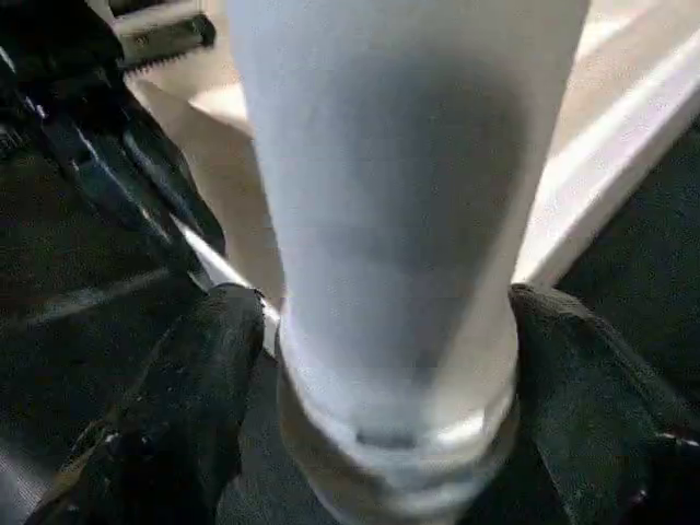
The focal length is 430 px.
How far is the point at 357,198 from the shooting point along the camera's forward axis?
0.171 feet

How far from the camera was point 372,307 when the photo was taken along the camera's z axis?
62 mm

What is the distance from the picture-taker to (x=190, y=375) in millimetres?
61

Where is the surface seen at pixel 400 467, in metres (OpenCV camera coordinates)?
(0.009, 0.036, 0.078)

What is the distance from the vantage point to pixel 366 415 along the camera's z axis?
0.246 feet

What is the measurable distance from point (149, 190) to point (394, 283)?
5.81 inches

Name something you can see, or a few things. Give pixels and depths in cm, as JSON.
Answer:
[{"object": "round white leg", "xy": [393, 198], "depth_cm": 5.1}]

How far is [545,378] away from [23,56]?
19.9 cm

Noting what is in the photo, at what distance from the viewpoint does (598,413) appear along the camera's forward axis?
0.062m

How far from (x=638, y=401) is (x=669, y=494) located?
1.1cm

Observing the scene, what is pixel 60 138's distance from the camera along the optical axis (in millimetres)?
165

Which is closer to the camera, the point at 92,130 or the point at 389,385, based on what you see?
the point at 389,385

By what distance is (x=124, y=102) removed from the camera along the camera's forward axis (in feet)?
0.570

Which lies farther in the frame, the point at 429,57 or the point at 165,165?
the point at 165,165

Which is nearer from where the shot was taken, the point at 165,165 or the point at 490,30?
the point at 490,30

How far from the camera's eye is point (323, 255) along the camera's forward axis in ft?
0.196

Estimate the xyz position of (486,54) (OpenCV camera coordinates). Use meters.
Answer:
(0.013, -0.022, 0.043)
